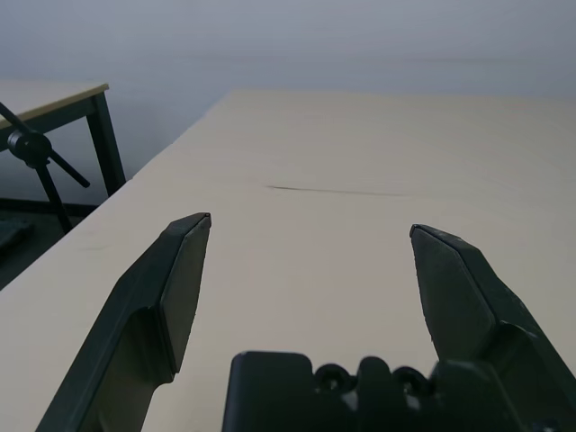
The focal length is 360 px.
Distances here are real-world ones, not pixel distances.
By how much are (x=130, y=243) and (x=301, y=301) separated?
179mm

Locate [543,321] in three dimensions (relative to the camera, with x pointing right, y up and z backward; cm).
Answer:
(17.3, -7.0, -23.8)

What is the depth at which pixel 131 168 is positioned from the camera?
1.51 m

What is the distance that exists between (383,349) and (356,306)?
1.56 inches

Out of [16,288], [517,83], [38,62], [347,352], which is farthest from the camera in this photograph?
[38,62]

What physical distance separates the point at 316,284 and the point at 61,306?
0.19m

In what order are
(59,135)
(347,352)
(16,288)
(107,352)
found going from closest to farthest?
(107,352), (347,352), (16,288), (59,135)

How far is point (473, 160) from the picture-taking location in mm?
465

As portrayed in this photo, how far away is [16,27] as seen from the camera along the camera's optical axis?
1.19 metres

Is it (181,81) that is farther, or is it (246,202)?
(181,81)

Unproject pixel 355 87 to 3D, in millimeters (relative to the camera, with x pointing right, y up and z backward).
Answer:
(181, 345, -936)

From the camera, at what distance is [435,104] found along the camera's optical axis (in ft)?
2.30

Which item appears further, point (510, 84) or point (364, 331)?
point (510, 84)

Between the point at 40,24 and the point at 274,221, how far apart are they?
1.31 meters

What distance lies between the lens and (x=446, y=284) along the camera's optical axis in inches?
3.78

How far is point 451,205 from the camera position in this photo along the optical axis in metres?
0.37

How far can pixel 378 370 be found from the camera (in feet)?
0.20

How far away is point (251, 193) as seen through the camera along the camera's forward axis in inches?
16.29

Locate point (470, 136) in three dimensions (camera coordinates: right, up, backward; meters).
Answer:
(0.279, 0.126, -0.539)

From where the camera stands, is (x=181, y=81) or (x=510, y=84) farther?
(x=181, y=81)

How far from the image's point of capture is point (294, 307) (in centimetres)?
25.9

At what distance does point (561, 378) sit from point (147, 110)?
1410mm

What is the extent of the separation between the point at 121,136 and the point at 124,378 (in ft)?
5.08
